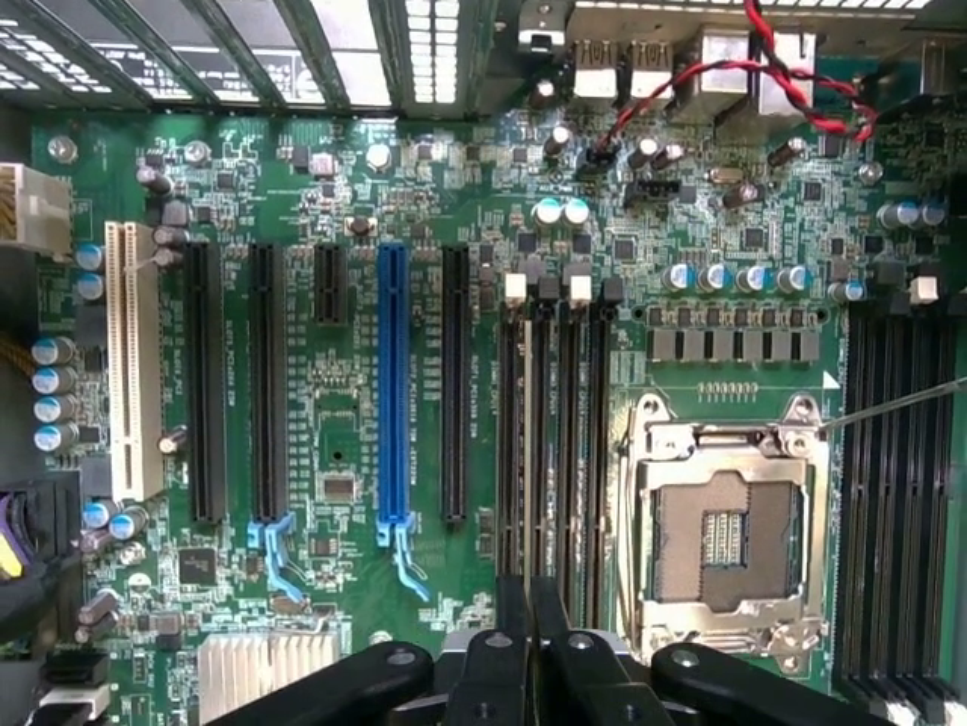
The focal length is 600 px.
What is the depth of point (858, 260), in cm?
21.2
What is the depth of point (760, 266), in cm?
20.3
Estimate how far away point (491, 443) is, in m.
0.207
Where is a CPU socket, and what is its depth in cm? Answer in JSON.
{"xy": [733, 498], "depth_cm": 21.1}
